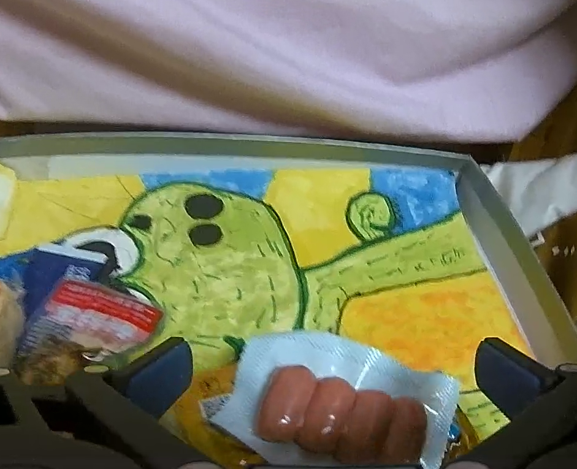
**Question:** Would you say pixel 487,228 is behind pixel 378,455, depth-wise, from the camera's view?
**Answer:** Yes

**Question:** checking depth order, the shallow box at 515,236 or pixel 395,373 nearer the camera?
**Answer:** Pixel 395,373

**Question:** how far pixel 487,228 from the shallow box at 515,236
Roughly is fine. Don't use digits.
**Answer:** One inch

